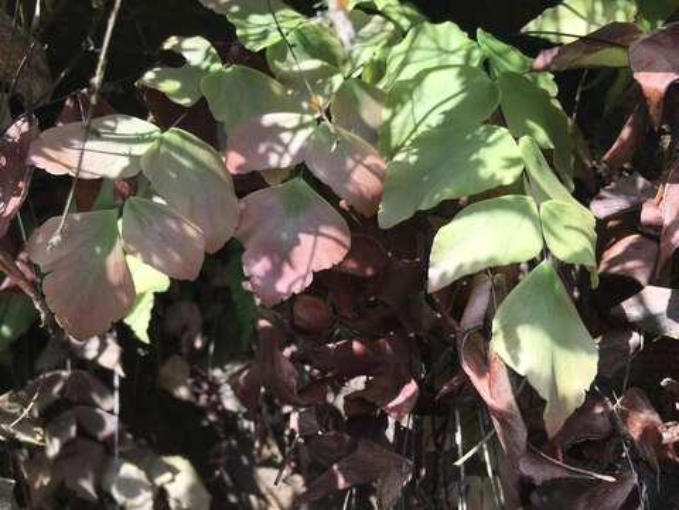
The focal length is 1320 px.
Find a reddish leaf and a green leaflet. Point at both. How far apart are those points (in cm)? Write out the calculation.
Reddish leaf: at (84, 272), depth: about 45.1 cm
Green leaflet: at (546, 343), depth: about 43.2 cm
Offset across the image: about 15.7 cm
Depth offset = 45.1 - 43.2 = 1.9 cm
Straight-line distance = sqrt(offset across the image^2 + depth offset^2) = sqrt(15.7^2 + 1.9^2) = 15.8 cm
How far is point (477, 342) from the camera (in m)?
0.467
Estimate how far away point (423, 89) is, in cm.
49.0
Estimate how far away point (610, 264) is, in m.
0.497
